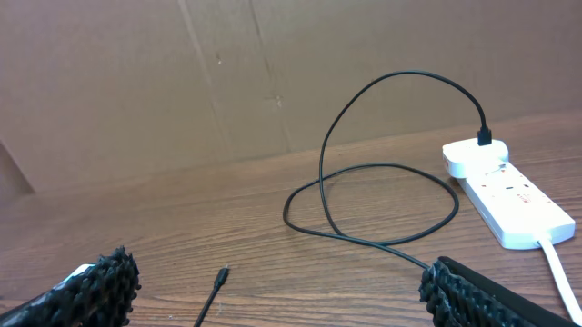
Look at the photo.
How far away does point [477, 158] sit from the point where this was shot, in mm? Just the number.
362
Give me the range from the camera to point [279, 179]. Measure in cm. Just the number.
55.8
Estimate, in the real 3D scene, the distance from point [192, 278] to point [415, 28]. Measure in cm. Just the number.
53.2
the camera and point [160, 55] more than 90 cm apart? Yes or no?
no
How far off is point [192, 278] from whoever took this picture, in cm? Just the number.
37.8
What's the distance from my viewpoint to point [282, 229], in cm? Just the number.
42.0
